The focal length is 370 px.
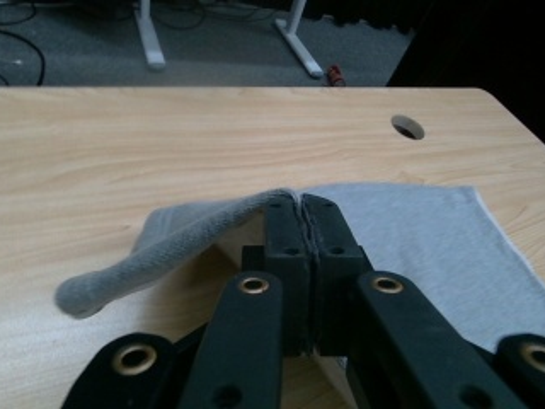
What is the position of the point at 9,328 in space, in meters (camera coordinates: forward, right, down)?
(0.224, -0.164, 0.077)

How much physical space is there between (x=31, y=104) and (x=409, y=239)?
382mm

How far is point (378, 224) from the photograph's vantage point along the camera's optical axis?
363 millimetres

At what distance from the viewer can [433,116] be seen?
1.772 ft

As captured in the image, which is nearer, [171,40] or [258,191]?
[258,191]

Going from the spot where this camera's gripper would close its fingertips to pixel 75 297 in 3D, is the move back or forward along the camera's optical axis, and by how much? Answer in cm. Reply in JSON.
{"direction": "forward", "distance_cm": 6.0}

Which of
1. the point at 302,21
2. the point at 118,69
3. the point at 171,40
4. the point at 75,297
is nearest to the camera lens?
the point at 75,297

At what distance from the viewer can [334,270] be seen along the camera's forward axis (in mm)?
81

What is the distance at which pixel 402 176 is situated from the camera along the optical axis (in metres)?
0.432

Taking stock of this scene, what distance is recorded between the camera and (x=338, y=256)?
0.081 metres

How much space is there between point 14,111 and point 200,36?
1.566 meters

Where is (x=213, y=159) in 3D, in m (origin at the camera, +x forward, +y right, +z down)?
(0.363, -0.058, -0.044)

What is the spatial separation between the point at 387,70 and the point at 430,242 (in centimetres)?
194.7

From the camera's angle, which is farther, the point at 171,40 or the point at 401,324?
the point at 171,40

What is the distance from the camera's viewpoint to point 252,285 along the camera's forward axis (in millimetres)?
74

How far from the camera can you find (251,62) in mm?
1707

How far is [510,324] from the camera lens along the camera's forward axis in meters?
0.332

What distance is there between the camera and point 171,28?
1.704m

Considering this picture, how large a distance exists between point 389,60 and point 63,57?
1689 millimetres

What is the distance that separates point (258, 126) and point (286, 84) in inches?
52.98

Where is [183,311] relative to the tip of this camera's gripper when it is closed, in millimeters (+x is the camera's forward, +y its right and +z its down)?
(148, -70, 69)

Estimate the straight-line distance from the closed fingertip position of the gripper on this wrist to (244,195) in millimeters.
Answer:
235

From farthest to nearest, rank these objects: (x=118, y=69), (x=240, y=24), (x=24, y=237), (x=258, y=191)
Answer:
(x=240, y=24) → (x=118, y=69) → (x=258, y=191) → (x=24, y=237)

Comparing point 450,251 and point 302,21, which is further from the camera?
point 302,21

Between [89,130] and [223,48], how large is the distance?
153.0 cm

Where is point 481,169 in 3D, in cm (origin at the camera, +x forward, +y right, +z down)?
(48.8, 27.1, -4.5)

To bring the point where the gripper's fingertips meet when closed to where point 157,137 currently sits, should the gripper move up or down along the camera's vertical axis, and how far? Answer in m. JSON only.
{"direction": "up", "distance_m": 0.074}
